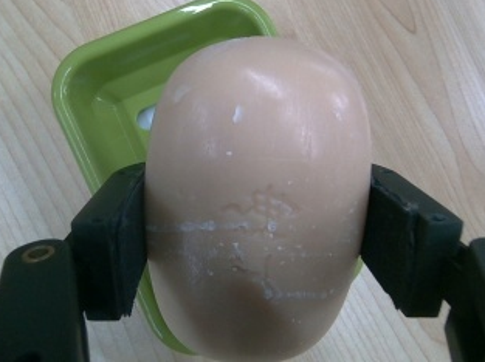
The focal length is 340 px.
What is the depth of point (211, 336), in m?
0.078
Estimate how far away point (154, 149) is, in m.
0.074
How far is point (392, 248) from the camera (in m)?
0.076
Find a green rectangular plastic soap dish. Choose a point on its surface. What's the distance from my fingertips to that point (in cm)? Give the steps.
Where the fingertips would meet: at (258, 195), depth ≈ 11.2 cm
Green rectangular plastic soap dish: at (112, 75), depth ≈ 14.3 cm
Forward = object depth − fingertip depth = 14.3 − 11.2 = 3.1 cm
Right of the fingertips ≈ -6.0 cm
Down from the fingertips ≈ -5.0 cm
Distance = √(forward² + right² + down²) = √(3.1² + (-6.0)² + (-5.0)²) = 8.4 cm
